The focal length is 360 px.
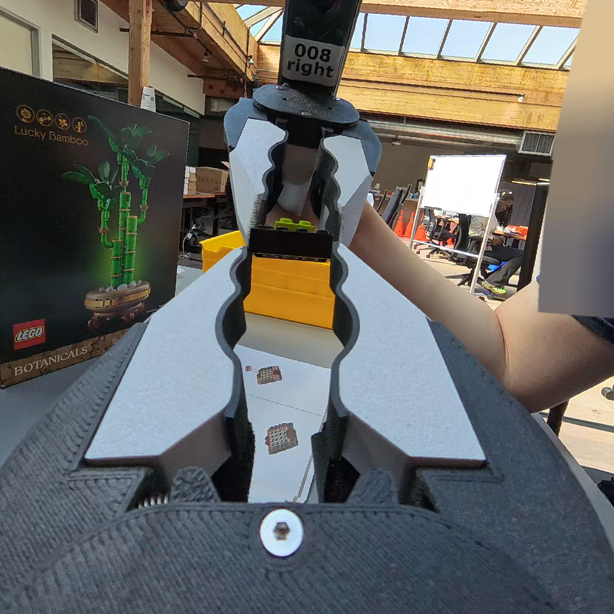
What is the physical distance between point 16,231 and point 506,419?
1.164ft

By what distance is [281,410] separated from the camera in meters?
0.353

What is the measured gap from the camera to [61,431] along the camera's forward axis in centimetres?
6.8

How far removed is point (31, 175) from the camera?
0.274m

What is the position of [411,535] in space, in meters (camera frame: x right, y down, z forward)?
(0.014, 0.031, 0.053)

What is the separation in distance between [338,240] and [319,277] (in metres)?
0.379

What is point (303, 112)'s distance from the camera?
221 mm

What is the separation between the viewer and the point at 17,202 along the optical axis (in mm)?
273

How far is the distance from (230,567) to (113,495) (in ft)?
0.078

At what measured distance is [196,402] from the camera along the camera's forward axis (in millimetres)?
74

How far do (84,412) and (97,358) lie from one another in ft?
1.203

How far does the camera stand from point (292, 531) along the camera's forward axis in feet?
0.178

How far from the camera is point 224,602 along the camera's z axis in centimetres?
4.7

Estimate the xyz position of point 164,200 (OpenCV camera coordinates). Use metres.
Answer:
(-0.164, -0.123, 0.393)

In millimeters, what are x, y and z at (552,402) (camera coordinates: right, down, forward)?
(232, 88, 364)

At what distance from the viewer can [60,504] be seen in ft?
0.191
